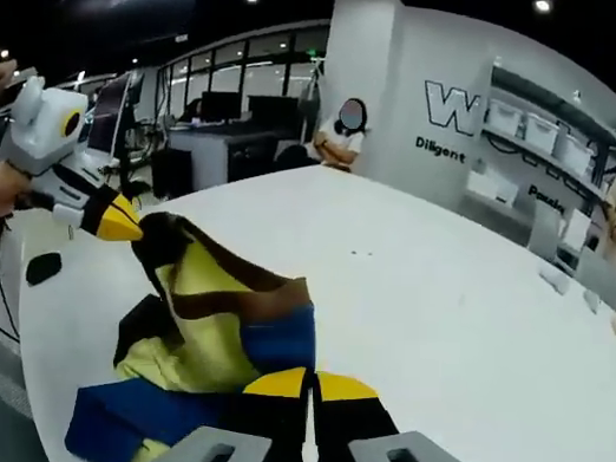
> How much is the distance from the spot at x=398, y=177 to the spot at x=492, y=103?
A) 2.73 m
B) 11.75 m
C) 1.32 m
D) 5.67 m
C
> How far does the camera sit from the spot at x=405, y=287?
A) 0.40 m
B) 0.16 m
C) 0.64 m
D) 0.25 m
A
> Now find how far the spot at x=149, y=77 is from the spot at x=183, y=90.
A) 0.78 m
B) 1.24 m
B
> depth of the spot at x=149, y=77 relative to the spot at x=135, y=228, how much more
A) 2.48 m
B) 4.18 m
B
> Of the spot at x=492, y=103 and the spot at x=398, y=177, which sits deeper in the scene?
A) the spot at x=398, y=177
B) the spot at x=492, y=103
A
